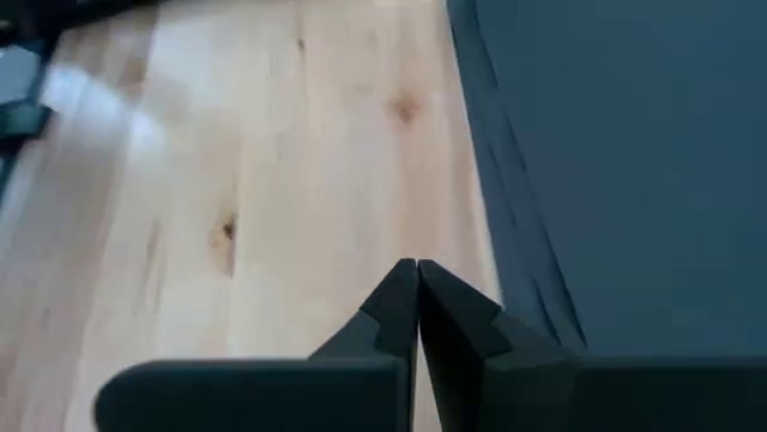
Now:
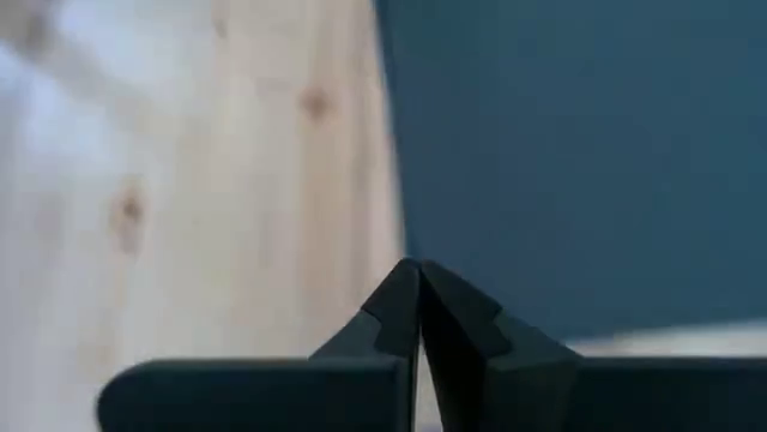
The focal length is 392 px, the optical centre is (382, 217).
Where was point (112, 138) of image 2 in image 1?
[204, 161]
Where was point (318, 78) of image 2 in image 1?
[403, 79]
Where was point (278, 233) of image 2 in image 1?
[377, 244]
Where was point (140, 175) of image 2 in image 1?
[233, 195]
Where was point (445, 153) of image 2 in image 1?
[556, 143]
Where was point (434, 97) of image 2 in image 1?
[535, 84]
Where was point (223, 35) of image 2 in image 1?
[302, 49]
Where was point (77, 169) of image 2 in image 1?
[174, 194]
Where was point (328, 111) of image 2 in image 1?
[418, 112]
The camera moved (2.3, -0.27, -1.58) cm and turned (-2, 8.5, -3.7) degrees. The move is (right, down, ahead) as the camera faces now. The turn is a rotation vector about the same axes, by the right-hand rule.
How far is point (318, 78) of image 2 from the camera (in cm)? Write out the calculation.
In image 1: (403, 79)
Lens distortion: small
Without the rotation = (403, 79) rotated by (2, -8.5, 3.7) degrees = (354, 63)
Shift in x = 354 − 318 = 36 px
Pixels from centre = 354 − 382 = -28 px
Depth = (focal length × move right − pixels from centre × move ahead) ÷ shift = (392 × 2.3 − (-28) × (-1.58)) ÷ 36 = (901.6 − 44.24) ÷ 36 = 857.36 ÷ 36 = 23.8 cm
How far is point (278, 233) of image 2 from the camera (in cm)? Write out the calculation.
In image 1: (377, 244)
Lens distortion: small
Without the rotation = (377, 244) rotated by (2, -8.5, 3.7) degrees = (317, 228)
Shift in x = 317 − 278 = 39 px
Pixels from centre = 317 − 382 = -65 px
Depth = (focal length × move right − pixels from centre × move ahead) ÷ shift = (392 × 2.3 − (-65) × (-1.58)) ÷ 39 = (901.6 − 102.7) ÷ 39 = 798.9 ÷ 39 = 20.5 cm
